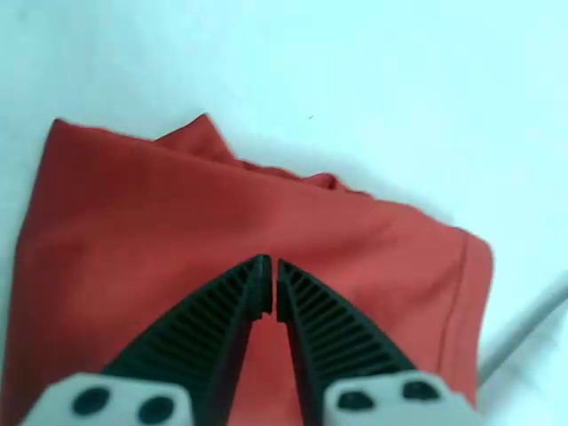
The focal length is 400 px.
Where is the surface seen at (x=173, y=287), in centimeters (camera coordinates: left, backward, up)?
(4.9, -16.4, -3.1)

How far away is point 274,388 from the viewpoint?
0.177 metres

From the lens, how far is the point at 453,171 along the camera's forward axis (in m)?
0.179

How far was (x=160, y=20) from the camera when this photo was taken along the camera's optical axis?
163 millimetres

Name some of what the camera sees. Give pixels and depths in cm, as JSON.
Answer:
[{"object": "red shirt", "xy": [159, 221], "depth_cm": 16.4}]

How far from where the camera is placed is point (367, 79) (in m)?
0.172

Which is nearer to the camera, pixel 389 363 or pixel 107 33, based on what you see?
pixel 389 363

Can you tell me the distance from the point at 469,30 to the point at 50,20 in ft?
0.572

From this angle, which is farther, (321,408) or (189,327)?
(189,327)

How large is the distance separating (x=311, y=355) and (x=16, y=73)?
0.527 feet

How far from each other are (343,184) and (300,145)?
0.025 m

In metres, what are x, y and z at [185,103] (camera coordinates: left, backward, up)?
(0.045, -0.166, 0.046)

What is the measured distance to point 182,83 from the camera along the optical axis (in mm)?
166

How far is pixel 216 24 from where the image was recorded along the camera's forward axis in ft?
0.542

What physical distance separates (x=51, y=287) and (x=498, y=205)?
0.194m

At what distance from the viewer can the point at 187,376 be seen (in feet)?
0.272

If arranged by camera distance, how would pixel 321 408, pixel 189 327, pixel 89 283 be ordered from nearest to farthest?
pixel 321 408, pixel 189 327, pixel 89 283

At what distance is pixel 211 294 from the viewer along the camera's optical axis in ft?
0.362
